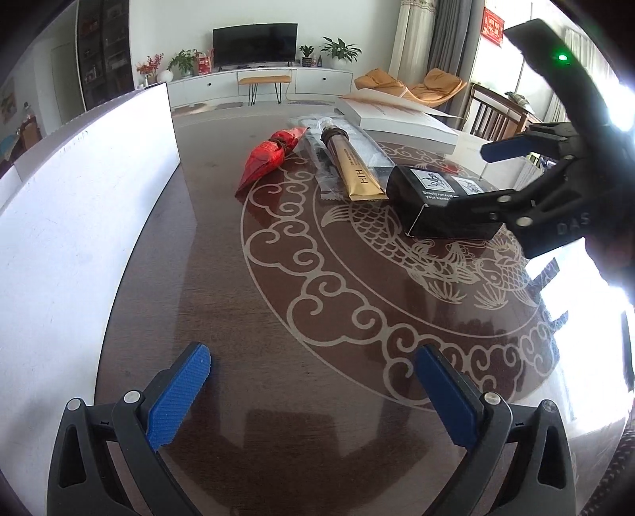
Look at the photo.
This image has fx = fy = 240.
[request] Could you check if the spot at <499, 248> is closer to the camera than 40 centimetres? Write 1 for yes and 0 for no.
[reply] 1
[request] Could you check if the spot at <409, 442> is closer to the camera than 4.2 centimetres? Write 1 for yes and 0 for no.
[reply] 0
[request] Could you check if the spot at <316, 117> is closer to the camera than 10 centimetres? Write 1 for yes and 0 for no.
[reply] 0
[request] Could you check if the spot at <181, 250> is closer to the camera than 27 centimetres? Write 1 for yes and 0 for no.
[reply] 1
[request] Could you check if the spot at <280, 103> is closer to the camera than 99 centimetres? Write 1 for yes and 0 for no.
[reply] 0
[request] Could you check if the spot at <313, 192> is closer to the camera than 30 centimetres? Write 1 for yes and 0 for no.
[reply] 1
